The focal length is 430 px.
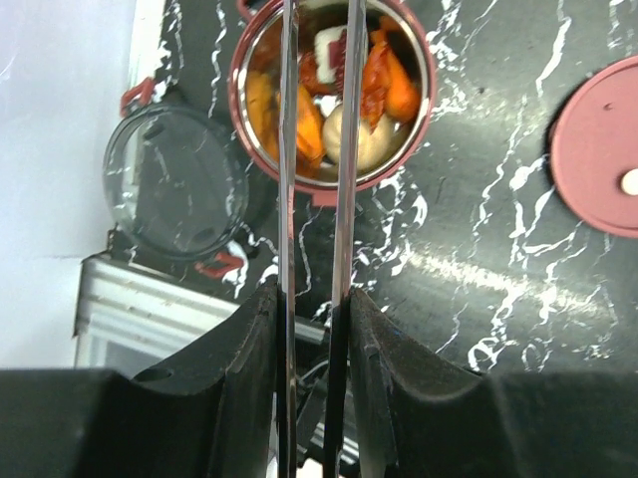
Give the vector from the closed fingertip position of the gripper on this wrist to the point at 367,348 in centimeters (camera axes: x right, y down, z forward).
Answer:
(1.2, 0.4, -5.9)

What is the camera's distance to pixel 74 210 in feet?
1.419

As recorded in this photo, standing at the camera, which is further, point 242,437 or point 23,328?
point 23,328

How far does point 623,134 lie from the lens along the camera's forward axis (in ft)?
1.146

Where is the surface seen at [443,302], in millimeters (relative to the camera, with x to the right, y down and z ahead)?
(118, 60, 408)

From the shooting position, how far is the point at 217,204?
42.5cm

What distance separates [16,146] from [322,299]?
295 mm

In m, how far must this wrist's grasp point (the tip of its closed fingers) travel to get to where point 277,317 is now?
0.018

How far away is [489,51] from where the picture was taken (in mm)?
358

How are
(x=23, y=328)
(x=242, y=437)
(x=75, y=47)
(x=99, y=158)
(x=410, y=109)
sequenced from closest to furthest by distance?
(x=242, y=437), (x=410, y=109), (x=75, y=47), (x=23, y=328), (x=99, y=158)

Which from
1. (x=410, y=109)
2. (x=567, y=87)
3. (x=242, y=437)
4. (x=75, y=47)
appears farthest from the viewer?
(x=75, y=47)

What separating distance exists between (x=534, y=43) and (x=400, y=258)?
0.213m

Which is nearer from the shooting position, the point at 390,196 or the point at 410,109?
the point at 410,109

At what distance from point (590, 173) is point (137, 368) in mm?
500

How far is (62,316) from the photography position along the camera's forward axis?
459 mm

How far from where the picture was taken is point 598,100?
0.347 metres

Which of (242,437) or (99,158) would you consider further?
(99,158)

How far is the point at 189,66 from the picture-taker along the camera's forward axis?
16.13 inches

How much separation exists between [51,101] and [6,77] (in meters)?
0.047

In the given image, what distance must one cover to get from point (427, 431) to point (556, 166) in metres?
0.365

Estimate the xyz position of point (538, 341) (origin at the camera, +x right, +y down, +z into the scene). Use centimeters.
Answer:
(20.5, 9.5, 39.8)

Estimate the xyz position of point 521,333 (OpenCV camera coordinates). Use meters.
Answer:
(0.190, 0.088, 0.399)

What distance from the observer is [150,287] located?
0.468 metres

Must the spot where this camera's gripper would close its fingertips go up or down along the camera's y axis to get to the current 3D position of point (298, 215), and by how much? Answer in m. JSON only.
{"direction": "up", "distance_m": 0.042}

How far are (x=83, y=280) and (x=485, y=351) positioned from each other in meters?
0.436

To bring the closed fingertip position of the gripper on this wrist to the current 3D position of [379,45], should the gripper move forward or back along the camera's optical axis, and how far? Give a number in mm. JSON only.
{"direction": "forward", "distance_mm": 167}

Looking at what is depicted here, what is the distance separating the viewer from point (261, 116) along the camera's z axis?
0.366 meters
